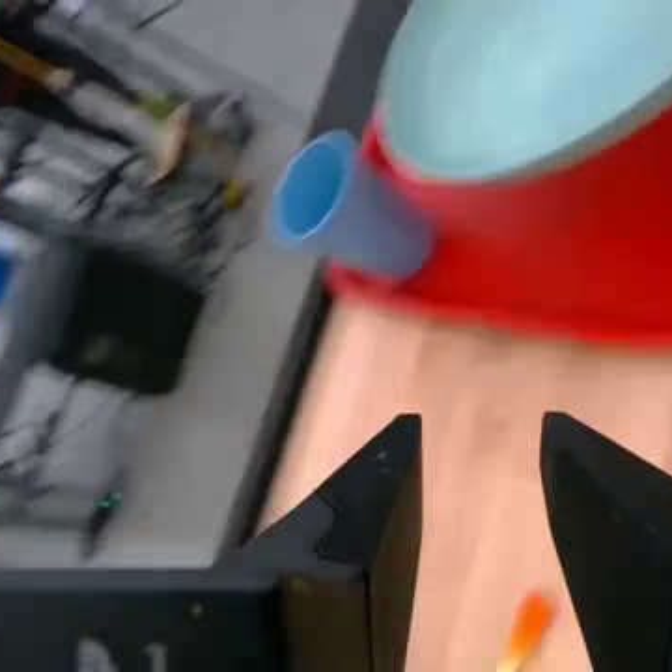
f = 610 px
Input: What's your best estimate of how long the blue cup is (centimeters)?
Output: 11.0 centimeters
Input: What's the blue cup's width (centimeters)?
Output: 6.8 centimeters
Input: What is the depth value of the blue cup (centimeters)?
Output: 37.8 centimeters
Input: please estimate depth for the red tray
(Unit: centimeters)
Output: 38.1 centimeters
